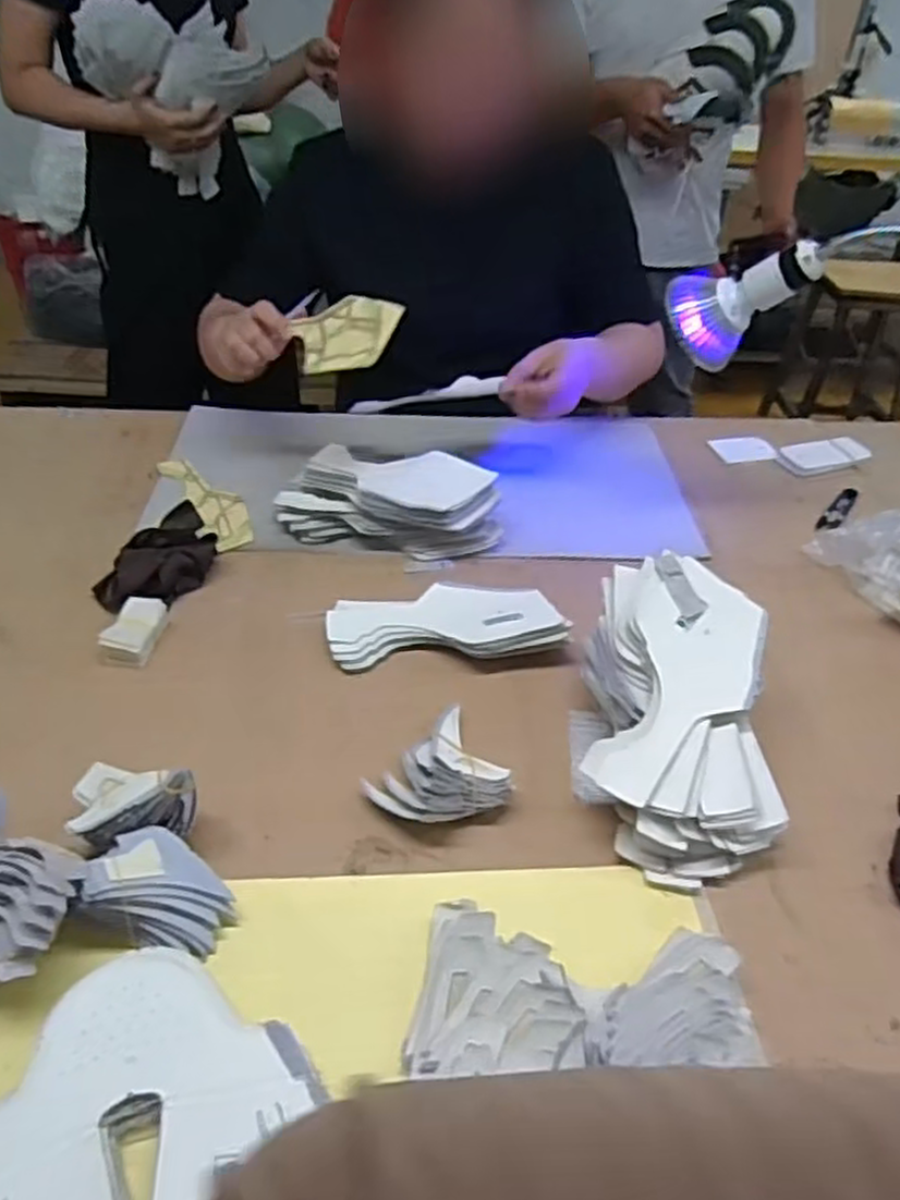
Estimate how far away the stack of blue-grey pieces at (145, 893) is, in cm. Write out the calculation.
Edges: (92, 859), (231, 926)
Real span ≈ 9.2 cm
Span in the image = sqrt((231 - 92)^2 + (926 - 859)^2) = 154 px
Focal length ≈ 820 px
Distance from the camera = focal length * real span / span in the image = 820 * 9.2 / 154 = 49.0 cm
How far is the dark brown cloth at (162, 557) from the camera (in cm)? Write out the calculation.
Edges: (102, 608), (213, 533)
Real span ≈ 12.1 cm
Span in the image = sqrt((213 - 102)^2 + (608 - 533)^2) = 134 px
Distance from the camera = focal length * real span / span in the image = 820 * 12.1 / 134 = 74.0 cm
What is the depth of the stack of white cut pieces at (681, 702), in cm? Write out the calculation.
Edges: (655, 556), (692, 891)
Real span ≈ 23.9 cm
Span in the image = sqrt((692 - 655)^2 + (891 - 556)^2) = 337 px
Distance from the camera = focal length * real span / span in the image = 820 * 23.9 / 337 = 58.2 cm
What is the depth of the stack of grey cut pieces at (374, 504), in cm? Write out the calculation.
Edges: (274, 499), (495, 512)
Real span ≈ 22.1 cm
Span in the image = sqrt((495 - 274)^2 + (512 - 499)^2) = 221 px
Distance from the camera = focal length * real span / span in the image = 820 * 22.1 / 221 = 82.0 cm
